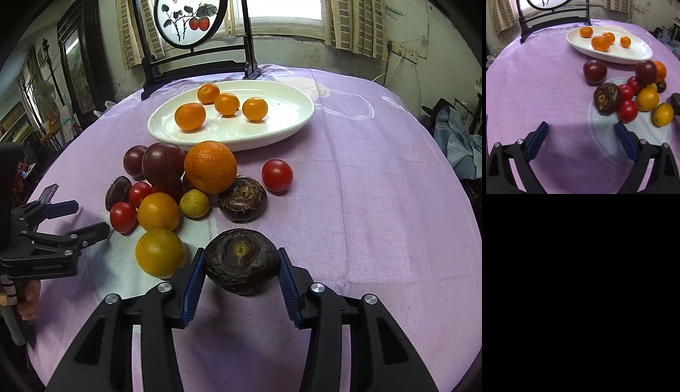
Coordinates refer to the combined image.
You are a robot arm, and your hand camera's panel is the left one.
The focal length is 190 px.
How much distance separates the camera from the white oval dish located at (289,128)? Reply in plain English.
It's about 7.1 inches away.

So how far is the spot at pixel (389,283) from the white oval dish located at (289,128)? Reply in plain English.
Best guess: 6.9 inches.

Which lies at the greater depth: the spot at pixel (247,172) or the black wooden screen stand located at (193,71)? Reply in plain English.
The black wooden screen stand located at (193,71) is the more distant one.

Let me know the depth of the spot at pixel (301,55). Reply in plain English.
The depth is 29.2 inches.

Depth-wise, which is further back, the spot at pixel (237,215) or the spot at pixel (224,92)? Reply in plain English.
The spot at pixel (224,92).

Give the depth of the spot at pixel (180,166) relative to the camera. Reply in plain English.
It's 5.7 inches away.

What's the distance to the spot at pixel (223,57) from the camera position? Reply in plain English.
About 34.0 inches from the camera.

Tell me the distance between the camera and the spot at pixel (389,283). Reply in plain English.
Its depth is about 4.0 inches.

